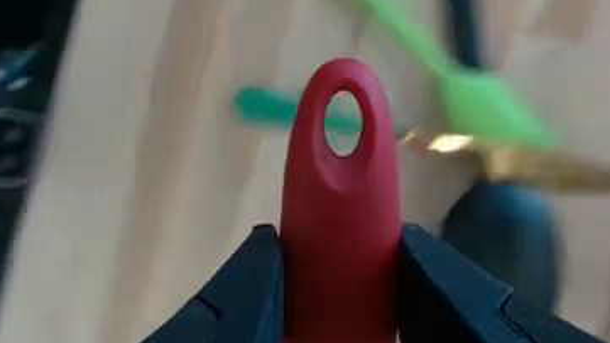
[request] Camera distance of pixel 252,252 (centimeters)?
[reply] 9.2
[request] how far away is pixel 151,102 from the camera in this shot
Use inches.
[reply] 13.8
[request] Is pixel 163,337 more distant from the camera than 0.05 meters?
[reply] yes
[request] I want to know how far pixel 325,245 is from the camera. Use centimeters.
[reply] 9.5
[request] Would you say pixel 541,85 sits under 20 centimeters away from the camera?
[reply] no
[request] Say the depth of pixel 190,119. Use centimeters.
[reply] 34.8
